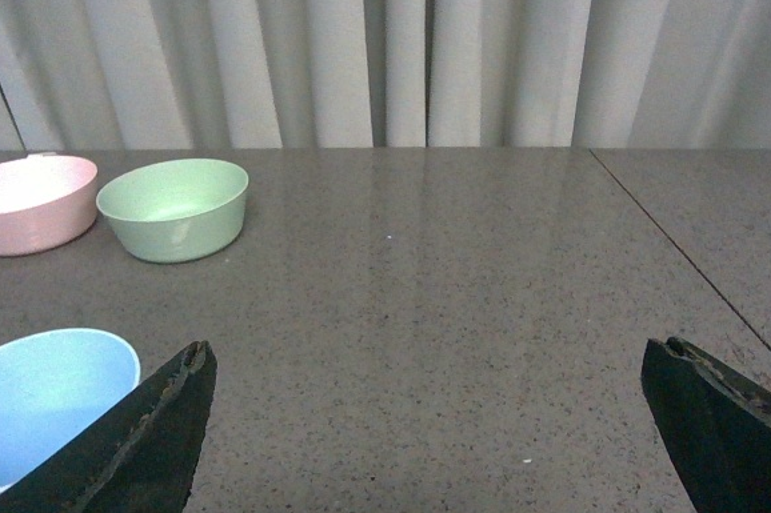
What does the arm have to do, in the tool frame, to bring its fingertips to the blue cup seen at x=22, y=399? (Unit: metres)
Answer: Left 0.155 metres, down 0.101 metres, forward 0.080 metres.
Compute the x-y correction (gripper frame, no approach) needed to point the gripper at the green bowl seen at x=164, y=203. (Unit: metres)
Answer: Left 0.197 metres, down 0.148 metres.
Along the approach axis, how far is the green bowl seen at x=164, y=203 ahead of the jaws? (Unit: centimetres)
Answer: 35.4 centimetres.
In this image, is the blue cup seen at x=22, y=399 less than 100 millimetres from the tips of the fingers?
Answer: No.
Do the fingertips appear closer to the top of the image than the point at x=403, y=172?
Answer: No.
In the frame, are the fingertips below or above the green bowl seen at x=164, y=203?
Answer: Below.
